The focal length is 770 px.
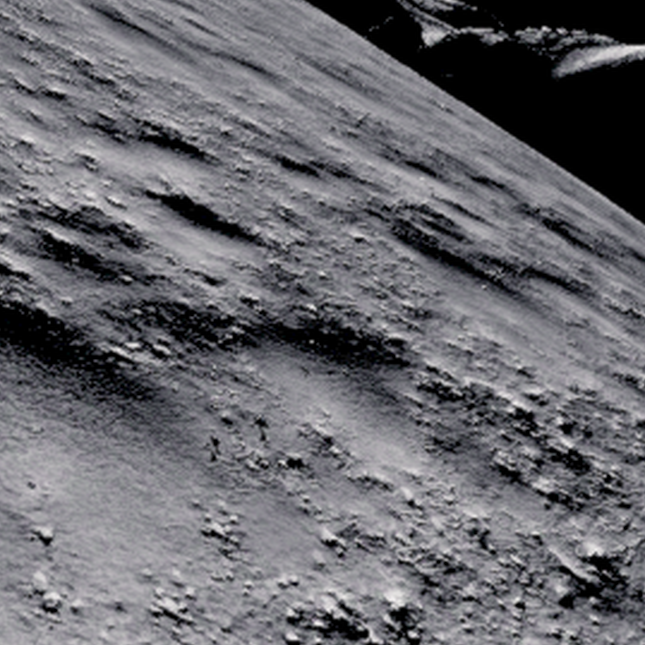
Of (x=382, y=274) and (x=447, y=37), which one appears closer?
(x=382, y=274)

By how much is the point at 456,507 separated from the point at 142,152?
9.59 feet

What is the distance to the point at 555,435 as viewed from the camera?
439 cm

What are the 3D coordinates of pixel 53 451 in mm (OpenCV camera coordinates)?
(-828, 393, 2281)

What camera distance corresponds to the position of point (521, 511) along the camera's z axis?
11.6ft

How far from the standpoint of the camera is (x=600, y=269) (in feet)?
29.3

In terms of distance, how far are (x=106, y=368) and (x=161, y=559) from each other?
0.84 metres

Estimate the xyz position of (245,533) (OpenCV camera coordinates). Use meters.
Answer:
(-0.26, 0.66, 2.47)

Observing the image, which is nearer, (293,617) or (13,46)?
(293,617)

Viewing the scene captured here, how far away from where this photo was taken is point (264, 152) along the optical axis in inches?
241

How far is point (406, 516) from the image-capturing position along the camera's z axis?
9.95 ft

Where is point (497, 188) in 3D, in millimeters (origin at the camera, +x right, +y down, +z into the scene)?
(2121, -1722, 9994)

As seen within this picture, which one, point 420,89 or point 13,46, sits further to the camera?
point 420,89

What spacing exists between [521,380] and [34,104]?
3.42m

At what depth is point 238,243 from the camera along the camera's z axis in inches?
172

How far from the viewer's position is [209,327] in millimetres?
3416

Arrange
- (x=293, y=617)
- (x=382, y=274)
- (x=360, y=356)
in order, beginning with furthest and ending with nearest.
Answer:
(x=382, y=274) > (x=360, y=356) > (x=293, y=617)

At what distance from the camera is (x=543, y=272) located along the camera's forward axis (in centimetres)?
740

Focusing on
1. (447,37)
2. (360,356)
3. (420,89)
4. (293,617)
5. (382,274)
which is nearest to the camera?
(293,617)

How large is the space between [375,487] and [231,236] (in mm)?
1884

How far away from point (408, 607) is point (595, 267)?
22.9ft

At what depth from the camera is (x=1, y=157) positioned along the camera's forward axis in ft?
12.2

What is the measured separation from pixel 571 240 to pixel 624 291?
1.22 m
